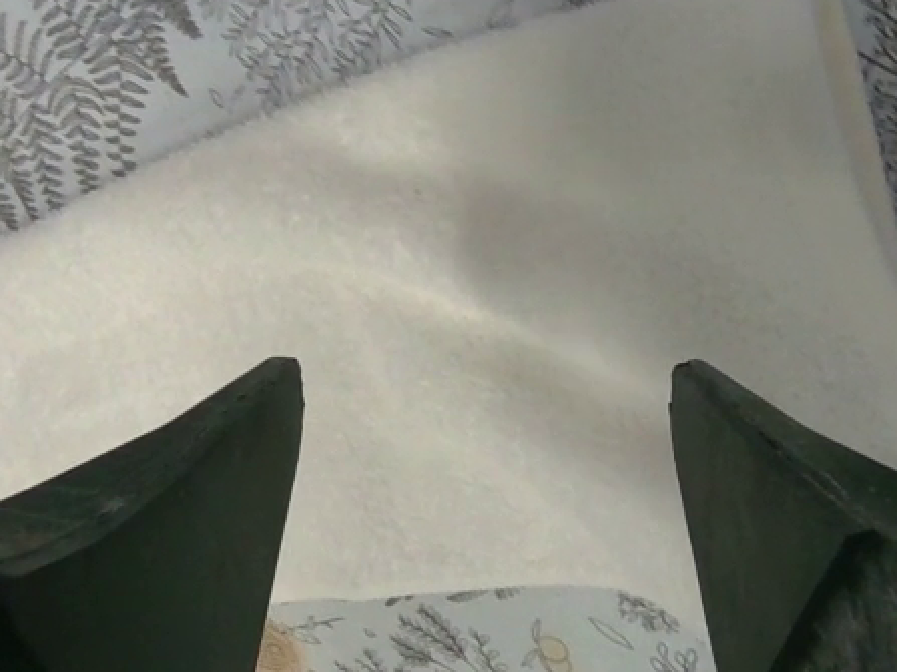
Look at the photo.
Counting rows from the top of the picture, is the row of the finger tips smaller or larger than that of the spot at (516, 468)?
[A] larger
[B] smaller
[B] smaller

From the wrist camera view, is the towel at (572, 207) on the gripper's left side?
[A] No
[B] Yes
[A] No

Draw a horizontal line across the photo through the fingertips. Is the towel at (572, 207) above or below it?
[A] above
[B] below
[A] above

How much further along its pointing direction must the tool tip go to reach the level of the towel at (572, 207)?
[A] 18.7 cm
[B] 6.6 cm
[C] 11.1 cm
[B] 6.6 cm

